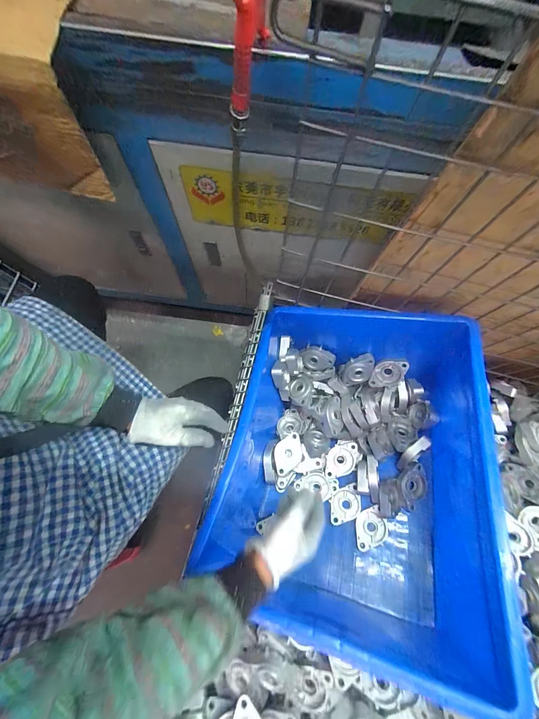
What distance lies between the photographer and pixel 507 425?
732 millimetres

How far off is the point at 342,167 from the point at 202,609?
1.927 feet

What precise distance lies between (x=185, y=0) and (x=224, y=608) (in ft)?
2.20

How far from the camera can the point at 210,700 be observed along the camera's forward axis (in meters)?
0.50

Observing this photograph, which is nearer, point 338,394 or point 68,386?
point 68,386

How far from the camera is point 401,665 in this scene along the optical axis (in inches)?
12.44

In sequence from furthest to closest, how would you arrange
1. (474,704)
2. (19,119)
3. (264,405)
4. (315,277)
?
(264,405) > (315,277) > (19,119) > (474,704)

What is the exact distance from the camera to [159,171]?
1.506ft

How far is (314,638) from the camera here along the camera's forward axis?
34.3cm

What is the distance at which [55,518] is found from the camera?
0.33 metres

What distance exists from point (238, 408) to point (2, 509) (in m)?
0.32

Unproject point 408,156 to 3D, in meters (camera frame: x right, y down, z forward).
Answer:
(0.198, -0.290, 0.400)

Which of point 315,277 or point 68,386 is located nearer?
point 68,386

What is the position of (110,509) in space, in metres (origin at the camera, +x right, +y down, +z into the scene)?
(-0.206, 0.195, 0.364)

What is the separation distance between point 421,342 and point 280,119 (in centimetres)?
46.2

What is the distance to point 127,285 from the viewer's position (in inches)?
32.38

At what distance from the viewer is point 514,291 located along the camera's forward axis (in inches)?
18.15

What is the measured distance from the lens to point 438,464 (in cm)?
61.0

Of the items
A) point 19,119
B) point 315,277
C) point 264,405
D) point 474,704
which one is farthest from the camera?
point 264,405

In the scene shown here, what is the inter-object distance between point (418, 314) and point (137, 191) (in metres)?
0.56

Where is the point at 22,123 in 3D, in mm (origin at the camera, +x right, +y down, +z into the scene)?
(-320, -306, 364)

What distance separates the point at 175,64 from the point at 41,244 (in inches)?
22.09

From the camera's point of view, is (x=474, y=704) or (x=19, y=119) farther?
(x=19, y=119)
